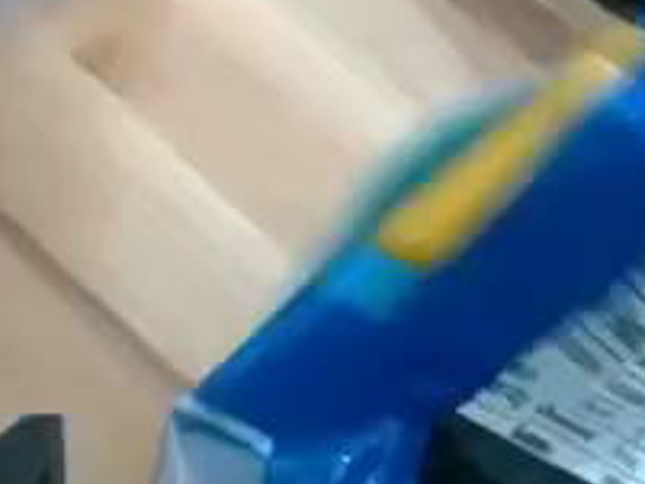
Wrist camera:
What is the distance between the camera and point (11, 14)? About 10 inches.
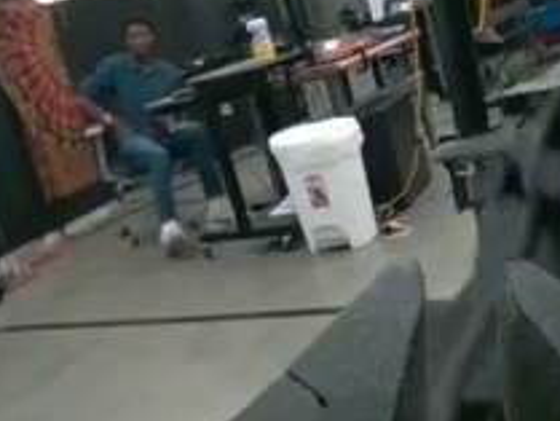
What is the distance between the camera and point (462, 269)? About 140 inches.
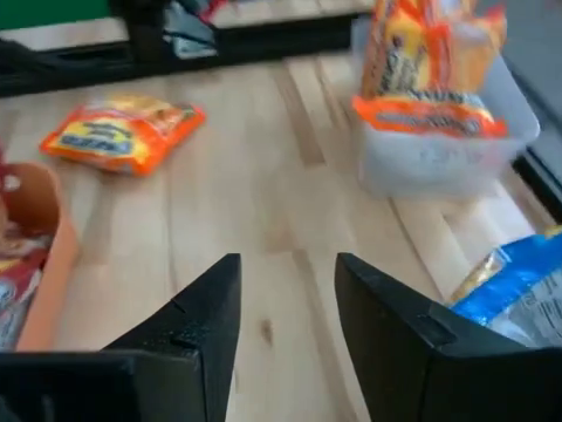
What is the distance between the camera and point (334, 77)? About 19 inches.
